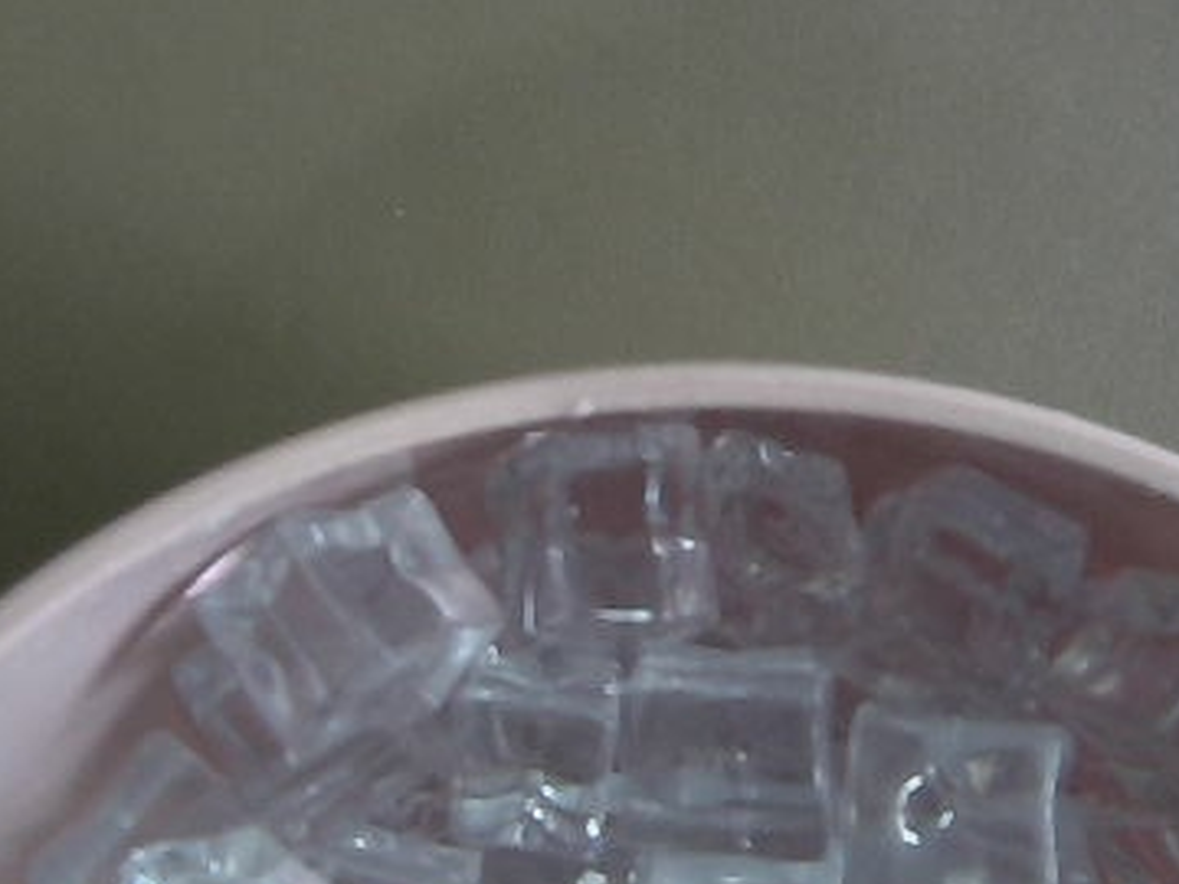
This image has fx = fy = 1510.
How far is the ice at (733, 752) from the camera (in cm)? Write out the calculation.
Actual size ≈ 2.4 cm
Edges: (620, 749), (827, 755)
Size in pixels = √((827 - 620)² + (755 - 749)²) = 207 px
Distance from the camera = focal length · actual size / size in pixels = 1510 · 2.4 / 207 = 17.5 cm
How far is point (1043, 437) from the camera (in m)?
0.128
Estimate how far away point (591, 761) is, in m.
0.176
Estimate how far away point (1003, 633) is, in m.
0.177
